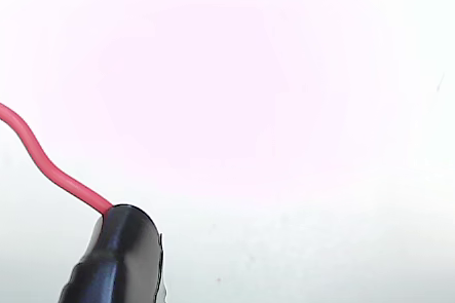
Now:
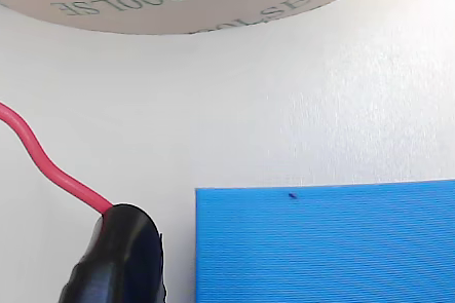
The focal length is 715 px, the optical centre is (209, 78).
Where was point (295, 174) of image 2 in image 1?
out of view
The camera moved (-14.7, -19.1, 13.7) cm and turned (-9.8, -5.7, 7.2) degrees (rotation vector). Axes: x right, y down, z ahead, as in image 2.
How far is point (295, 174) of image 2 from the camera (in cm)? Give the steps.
Same point in image 1: out of view, so can't triangulate
Estimated depth ~ 16.7 cm
